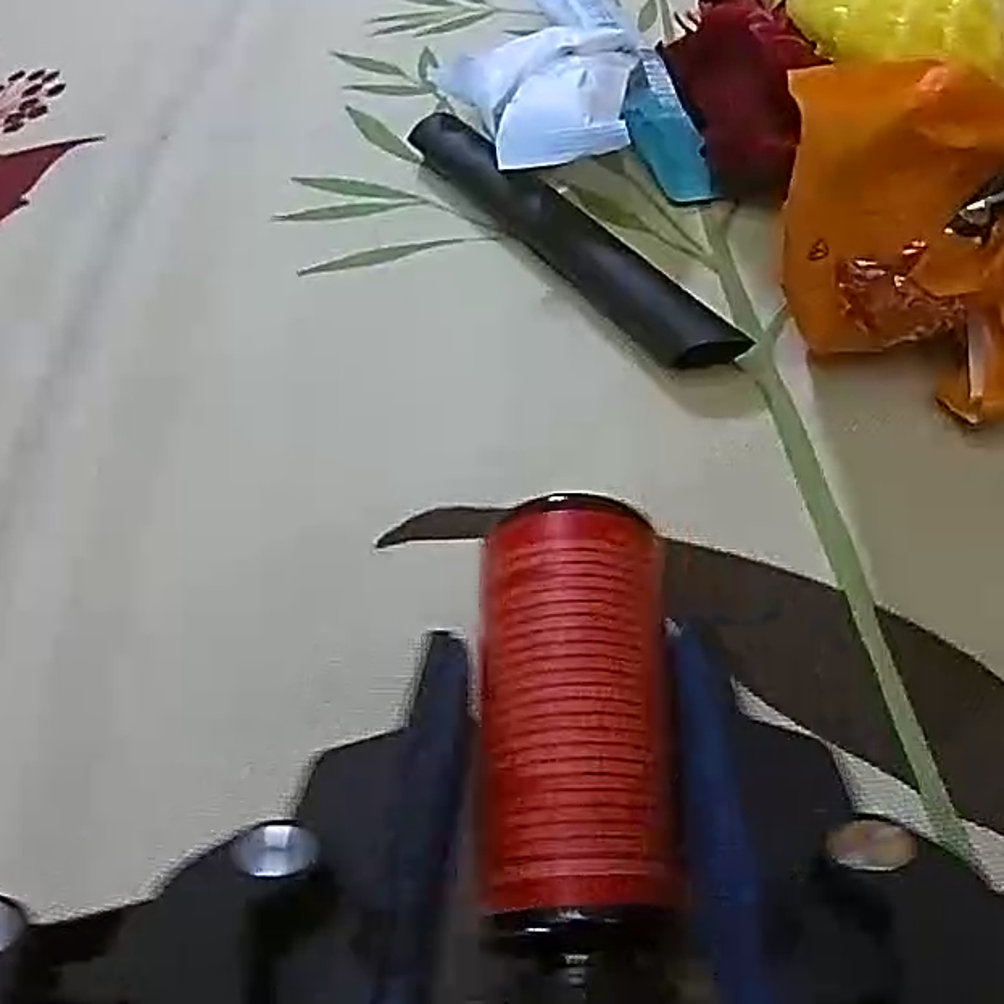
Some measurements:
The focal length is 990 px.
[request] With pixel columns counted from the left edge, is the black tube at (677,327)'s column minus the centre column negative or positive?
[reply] positive
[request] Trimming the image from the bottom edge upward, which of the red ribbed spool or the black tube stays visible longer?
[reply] the black tube
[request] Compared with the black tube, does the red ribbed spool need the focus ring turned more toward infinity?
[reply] no
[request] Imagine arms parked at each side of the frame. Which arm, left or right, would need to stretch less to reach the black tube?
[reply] right
